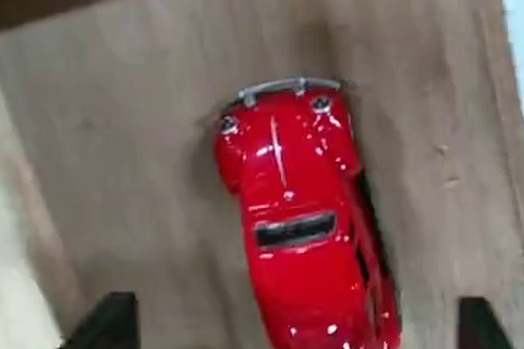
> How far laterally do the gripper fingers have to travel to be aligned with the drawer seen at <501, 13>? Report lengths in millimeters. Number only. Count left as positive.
-48
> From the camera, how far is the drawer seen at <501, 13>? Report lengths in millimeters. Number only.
130
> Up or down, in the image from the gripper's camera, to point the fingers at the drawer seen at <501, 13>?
up
